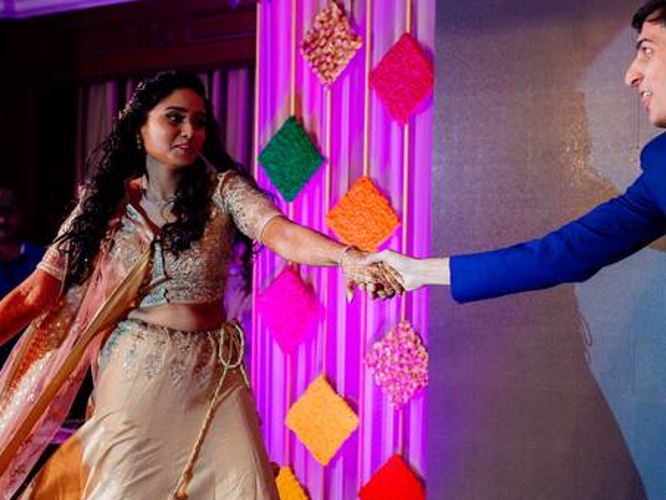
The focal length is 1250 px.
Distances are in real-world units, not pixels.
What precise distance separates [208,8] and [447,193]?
2.73 m

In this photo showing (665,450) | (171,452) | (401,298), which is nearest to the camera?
(171,452)

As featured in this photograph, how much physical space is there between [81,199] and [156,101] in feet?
1.14

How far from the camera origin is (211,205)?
3.27m

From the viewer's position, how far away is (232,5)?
5682 millimetres

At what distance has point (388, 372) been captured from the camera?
5.18 meters

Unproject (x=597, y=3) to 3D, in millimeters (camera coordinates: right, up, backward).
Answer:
(945, 879, -4498)

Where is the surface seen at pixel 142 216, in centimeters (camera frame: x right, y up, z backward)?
(-50, 9, -330)

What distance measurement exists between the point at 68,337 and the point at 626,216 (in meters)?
1.50

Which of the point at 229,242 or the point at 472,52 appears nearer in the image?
the point at 229,242

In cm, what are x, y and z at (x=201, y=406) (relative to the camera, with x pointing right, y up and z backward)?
(-33, -39, -309)

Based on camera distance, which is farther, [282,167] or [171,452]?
[282,167]

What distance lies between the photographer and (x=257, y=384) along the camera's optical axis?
572 cm

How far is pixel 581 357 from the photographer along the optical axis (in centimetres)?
454

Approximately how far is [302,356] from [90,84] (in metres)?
3.23

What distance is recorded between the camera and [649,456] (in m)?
4.34

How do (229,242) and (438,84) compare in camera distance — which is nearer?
(229,242)

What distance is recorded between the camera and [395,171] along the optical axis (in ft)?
17.1

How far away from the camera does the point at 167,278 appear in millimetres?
3192

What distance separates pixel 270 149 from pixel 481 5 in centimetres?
121

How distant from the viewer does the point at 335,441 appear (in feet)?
17.6

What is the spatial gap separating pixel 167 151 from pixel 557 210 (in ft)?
6.04

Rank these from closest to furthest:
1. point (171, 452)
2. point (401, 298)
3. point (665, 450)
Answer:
1. point (171, 452)
2. point (665, 450)
3. point (401, 298)
